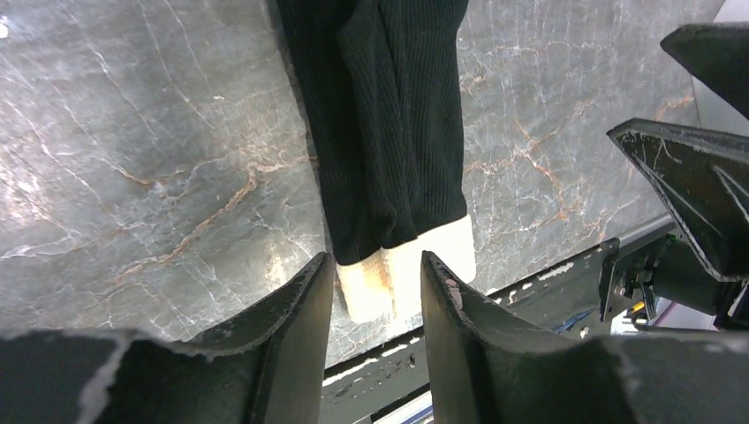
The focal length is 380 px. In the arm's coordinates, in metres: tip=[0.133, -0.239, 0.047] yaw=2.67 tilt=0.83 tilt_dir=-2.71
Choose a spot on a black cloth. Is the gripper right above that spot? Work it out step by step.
Black cloth: pixel (365, 74)
Going straight down, the gripper lands at: (336, 238)
Gap right in the image ≈ 0.007 m
Gap up in the image ≈ 0.070 m
Image right, in the arm's axes = (cos(yaw), sin(yaw)) = (cos(2.67), sin(2.67)) = (-0.891, 0.454)
Image up, in the arm's axes = (-sin(yaw), cos(yaw)) = (-0.454, -0.891)
Move = gap right × image right + gap up × image up = 0.007 × (-0.891, 0.454) + 0.070 × (-0.454, -0.891) = (-0.038, -0.059) m
Target = tip + move = (0.133, -0.239) + (-0.038, -0.059) = (0.095, -0.298) m
Distance to move = √((-0.038)² + (-0.059)²) = 0.070 m
Lined up (within 0.02 m)? 0.070 ≥ 0.02, so no
